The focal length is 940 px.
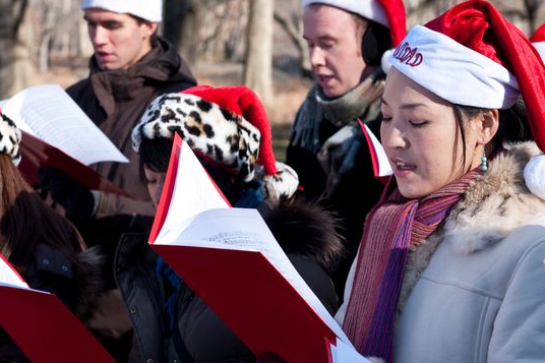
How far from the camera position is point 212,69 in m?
46.5

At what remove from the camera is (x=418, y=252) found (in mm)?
2090

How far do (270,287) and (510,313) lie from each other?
1.58 ft

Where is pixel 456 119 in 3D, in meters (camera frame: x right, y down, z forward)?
(0.41, -0.14, 2.12)

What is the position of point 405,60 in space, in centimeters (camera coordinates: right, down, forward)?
(31, -28, 217)

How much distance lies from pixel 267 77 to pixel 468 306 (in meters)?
21.4

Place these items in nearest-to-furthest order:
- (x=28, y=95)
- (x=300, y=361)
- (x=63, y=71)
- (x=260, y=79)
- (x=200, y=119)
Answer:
(x=300, y=361) < (x=200, y=119) < (x=28, y=95) < (x=260, y=79) < (x=63, y=71)

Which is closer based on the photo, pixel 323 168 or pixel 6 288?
pixel 6 288

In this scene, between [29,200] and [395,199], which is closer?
[395,199]

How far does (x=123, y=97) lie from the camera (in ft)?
13.4

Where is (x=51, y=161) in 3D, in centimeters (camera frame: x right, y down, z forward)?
(-82, -8, 353)

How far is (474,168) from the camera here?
84.6 inches

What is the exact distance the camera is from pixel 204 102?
295 centimetres

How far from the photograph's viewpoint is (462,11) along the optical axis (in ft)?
7.24

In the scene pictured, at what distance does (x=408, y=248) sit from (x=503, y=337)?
31 centimetres

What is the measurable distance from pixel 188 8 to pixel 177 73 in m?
4.74

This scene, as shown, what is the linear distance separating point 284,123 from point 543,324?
19261 millimetres

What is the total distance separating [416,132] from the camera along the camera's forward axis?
210cm

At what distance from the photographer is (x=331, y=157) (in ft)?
12.0

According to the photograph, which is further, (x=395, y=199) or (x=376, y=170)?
(x=376, y=170)

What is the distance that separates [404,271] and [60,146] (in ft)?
5.68

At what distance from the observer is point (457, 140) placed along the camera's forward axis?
6.93ft

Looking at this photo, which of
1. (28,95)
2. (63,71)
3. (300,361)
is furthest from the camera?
(63,71)
